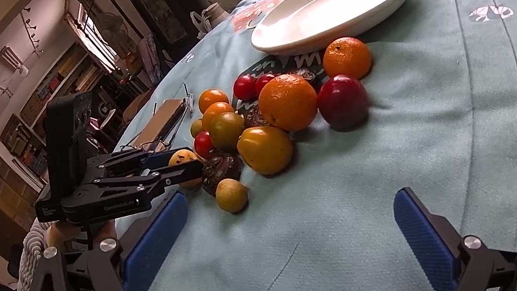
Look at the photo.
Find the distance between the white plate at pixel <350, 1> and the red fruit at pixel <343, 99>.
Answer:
23.3 cm
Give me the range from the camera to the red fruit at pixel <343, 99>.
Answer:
17.2 cm
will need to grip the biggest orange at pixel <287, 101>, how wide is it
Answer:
4.5 cm
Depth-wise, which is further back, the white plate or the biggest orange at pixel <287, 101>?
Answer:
The white plate
